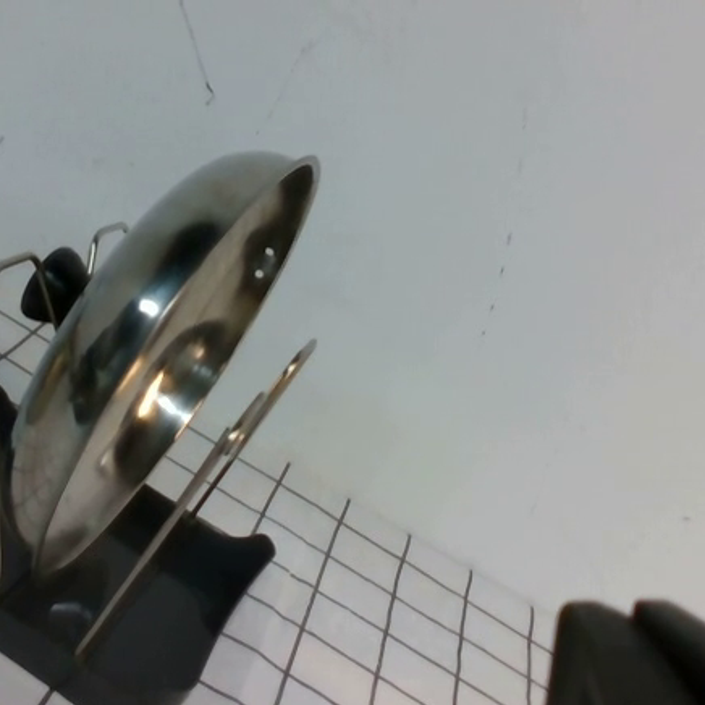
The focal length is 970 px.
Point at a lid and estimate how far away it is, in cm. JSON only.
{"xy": [133, 363], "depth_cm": 34.4}
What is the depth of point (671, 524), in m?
0.637
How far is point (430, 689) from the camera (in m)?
0.559
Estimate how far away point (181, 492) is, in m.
0.604
